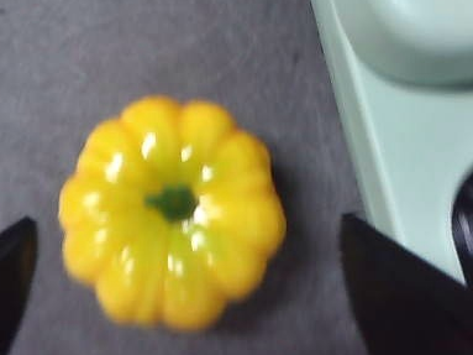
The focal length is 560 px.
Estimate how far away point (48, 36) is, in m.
0.260
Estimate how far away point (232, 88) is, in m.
0.252
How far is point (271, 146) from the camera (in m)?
0.243
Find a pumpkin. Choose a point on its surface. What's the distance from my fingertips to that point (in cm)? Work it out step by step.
Where the fingertips would meet: at (192, 234), depth: about 12.3 cm
Pumpkin: at (172, 207), depth: about 18.9 cm
Forward = object depth - fingertip depth = 18.9 - 12.3 = 6.6 cm
Right of the fingertips: about -0.6 cm
Down from the fingertips: about 0.7 cm
Total distance = sqrt(forward^2 + right^2 + down^2) = sqrt(6.6^2 + (-0.6)^2 + 0.7^2) = 6.7 cm
